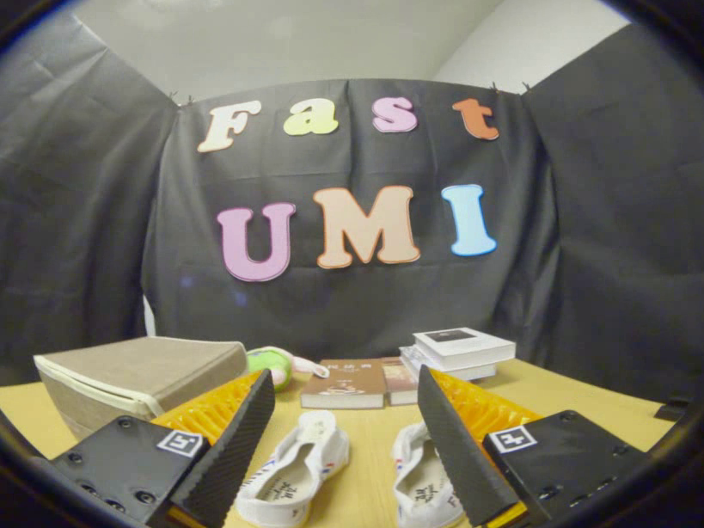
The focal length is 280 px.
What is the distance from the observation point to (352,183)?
1.04 meters

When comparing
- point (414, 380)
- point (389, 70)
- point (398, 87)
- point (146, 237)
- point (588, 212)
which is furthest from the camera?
point (389, 70)

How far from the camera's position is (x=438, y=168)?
1.05m

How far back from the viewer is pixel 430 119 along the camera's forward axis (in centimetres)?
108.2

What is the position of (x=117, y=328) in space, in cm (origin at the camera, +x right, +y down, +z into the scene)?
(-86.7, 27.2, 74.5)

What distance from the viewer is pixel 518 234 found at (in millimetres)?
978

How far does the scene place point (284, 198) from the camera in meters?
1.03

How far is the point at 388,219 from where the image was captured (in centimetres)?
102.3

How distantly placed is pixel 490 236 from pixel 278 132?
1.00 metres

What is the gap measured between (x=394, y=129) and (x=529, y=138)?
687 millimetres

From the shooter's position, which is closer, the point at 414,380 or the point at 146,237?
the point at 414,380

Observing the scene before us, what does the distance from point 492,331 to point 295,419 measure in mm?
810

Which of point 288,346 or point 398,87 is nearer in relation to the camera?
point 288,346

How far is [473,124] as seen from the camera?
1083 mm

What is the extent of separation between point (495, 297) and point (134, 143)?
1.62 meters

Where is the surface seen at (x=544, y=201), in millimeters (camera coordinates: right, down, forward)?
(853, -316, 1009)

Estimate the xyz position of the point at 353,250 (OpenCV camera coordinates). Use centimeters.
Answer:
(0.6, -5.5, 101.2)

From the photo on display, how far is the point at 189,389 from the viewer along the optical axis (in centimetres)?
24.2

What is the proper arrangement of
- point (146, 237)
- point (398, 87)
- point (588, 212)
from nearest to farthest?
point (588, 212) → point (146, 237) → point (398, 87)

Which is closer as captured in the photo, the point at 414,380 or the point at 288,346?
the point at 414,380

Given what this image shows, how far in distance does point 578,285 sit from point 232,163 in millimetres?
1534

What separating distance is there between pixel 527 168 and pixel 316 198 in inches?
36.83

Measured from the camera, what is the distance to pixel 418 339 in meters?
0.71
